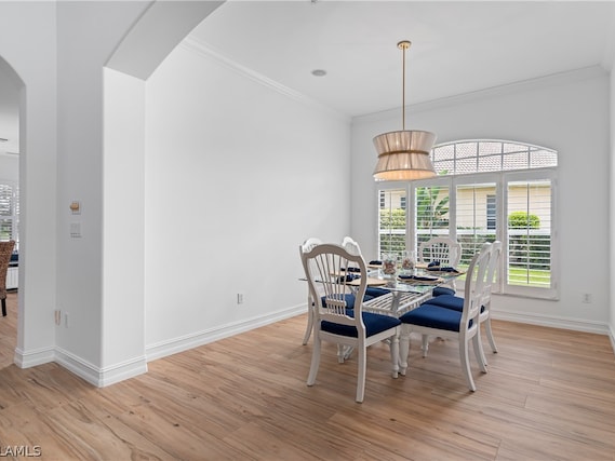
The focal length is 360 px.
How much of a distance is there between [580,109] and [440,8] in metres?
2.42

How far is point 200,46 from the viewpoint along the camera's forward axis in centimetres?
362

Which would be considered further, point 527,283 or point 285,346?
point 527,283

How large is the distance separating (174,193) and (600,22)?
416cm

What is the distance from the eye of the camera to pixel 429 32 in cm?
336

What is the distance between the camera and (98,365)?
2.69 metres

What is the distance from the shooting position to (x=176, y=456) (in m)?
1.88

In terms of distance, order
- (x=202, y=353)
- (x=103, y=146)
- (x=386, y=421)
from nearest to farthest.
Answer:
(x=386, y=421) < (x=103, y=146) < (x=202, y=353)

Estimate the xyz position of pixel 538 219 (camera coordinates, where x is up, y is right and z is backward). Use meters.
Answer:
(0.13, 2.85, -4.43)

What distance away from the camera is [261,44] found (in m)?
3.62

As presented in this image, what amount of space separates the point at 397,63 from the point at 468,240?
2.49 metres

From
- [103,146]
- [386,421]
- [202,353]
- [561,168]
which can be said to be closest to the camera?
[386,421]

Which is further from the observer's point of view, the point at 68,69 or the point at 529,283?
the point at 529,283

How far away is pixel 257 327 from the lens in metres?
4.31

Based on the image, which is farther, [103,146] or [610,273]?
[610,273]

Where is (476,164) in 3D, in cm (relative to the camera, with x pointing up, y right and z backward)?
(89, 229, -489)

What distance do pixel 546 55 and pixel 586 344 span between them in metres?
3.04

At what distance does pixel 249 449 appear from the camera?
6.35 feet

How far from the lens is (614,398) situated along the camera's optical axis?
2.47 m

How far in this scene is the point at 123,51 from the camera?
8.65 ft

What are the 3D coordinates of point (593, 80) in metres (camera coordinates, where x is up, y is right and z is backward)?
(1.71, 3.26, -4.08)

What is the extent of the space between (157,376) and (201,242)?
135 centimetres

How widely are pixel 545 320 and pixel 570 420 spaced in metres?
2.51
